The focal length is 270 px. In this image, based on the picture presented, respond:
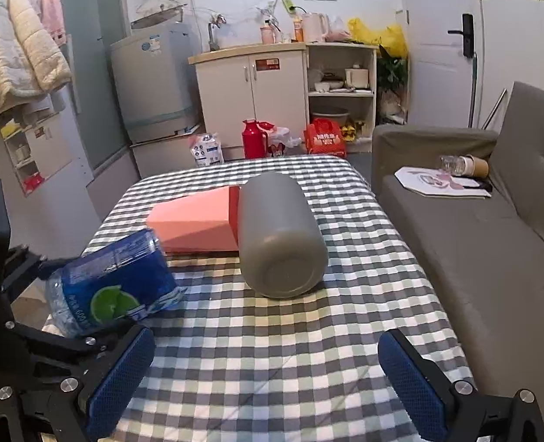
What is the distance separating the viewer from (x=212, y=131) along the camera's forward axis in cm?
178.7

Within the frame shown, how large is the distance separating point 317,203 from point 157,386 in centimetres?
27.1

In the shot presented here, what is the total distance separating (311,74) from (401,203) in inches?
55.86

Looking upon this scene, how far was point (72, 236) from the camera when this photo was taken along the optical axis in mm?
1117

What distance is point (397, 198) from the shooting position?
0.75 m

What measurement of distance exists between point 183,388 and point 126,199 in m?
0.35

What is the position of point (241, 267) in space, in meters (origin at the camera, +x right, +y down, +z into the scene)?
(-0.023, 0.035, 0.204)

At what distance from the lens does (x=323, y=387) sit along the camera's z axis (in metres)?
0.15

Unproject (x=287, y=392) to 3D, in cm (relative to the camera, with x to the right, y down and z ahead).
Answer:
(1.1, 11.2, 15.0)

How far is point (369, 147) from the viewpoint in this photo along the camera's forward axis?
6.095ft

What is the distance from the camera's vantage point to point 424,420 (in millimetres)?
57

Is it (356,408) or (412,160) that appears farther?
(412,160)

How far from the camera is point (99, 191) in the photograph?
1408 millimetres

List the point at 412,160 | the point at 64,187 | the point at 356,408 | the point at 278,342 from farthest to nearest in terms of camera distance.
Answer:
the point at 64,187
the point at 412,160
the point at 278,342
the point at 356,408

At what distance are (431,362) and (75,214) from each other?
1548 mm

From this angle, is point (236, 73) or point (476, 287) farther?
point (236, 73)

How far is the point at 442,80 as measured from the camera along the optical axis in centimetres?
122.4

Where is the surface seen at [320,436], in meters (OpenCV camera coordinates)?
(0.030, 0.128, 0.121)

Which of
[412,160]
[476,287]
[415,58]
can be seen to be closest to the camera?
[476,287]

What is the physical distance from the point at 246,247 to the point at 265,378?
0.10 m

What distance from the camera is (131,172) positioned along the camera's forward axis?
5.851ft

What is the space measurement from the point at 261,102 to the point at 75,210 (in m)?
1.32
